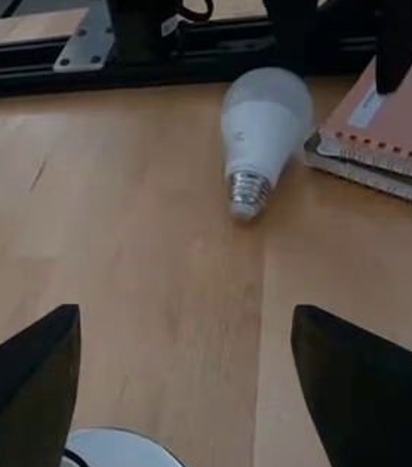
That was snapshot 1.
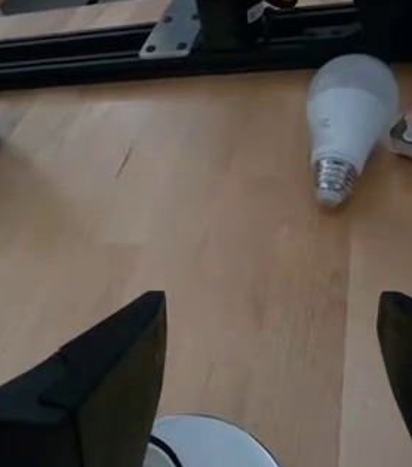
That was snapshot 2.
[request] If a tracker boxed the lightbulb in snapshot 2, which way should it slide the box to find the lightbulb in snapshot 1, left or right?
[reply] left
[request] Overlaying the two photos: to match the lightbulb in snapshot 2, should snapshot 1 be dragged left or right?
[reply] right
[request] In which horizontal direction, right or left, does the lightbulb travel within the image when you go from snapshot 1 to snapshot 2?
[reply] right
